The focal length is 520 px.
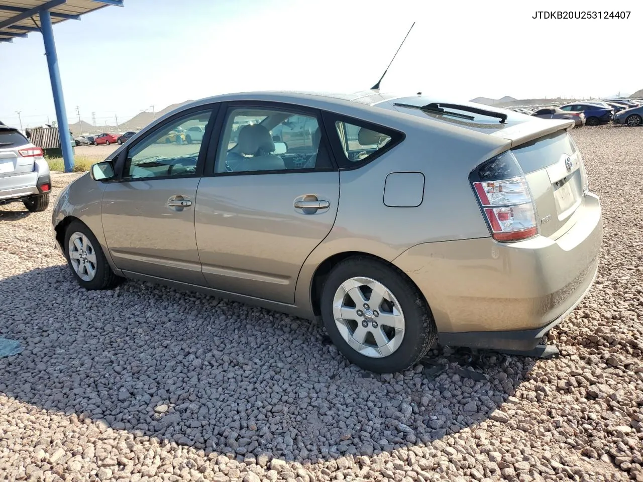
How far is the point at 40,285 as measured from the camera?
516cm

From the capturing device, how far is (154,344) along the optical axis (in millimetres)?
3785

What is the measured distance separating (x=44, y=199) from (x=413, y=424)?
8376mm

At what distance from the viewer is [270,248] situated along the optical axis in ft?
11.1

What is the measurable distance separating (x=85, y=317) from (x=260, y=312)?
1461 millimetres

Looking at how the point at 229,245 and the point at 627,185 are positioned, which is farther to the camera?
the point at 627,185

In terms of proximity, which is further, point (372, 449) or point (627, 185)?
point (627, 185)

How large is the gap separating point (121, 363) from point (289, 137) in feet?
6.24

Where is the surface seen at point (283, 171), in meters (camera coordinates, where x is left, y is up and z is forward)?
(0.25, 0.45, 3.36)

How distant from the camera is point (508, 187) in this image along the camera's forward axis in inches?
103

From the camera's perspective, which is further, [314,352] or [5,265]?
[5,265]

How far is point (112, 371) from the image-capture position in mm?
3410

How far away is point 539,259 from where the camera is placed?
261 centimetres

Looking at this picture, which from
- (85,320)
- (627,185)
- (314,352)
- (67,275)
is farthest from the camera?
(627,185)

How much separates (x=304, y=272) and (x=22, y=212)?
25.6 ft

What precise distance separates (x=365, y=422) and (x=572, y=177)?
1.96 metres

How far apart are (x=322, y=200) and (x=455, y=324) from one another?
41.2 inches

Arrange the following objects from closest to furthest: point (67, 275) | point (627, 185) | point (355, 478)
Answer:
point (355, 478) → point (67, 275) → point (627, 185)

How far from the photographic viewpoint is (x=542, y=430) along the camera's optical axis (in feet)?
8.62

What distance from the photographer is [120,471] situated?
2.48 m

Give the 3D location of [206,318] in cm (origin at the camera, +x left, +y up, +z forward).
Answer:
(93, -63, 419)

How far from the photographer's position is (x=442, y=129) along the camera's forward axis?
9.46 ft

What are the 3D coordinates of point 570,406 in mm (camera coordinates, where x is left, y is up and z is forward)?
(-1339, -893, 2793)
